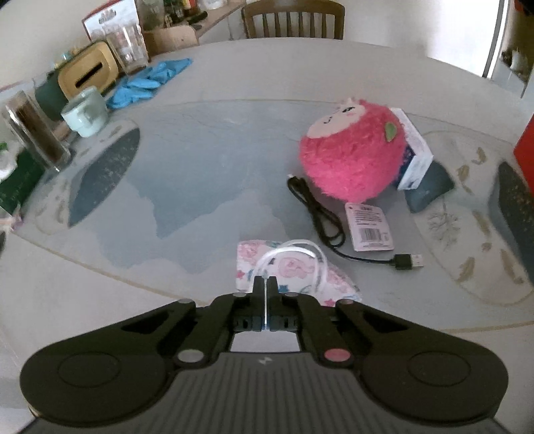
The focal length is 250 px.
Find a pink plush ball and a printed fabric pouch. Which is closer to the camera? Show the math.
Pink plush ball: at (347, 154), depth: about 17.6 cm
Printed fabric pouch: at (299, 270), depth: about 20.0 cm
Depths: 17.6 < 20.0
Answer: pink plush ball
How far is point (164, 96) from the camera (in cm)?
39.4
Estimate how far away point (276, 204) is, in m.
0.239
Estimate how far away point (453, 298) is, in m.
0.167
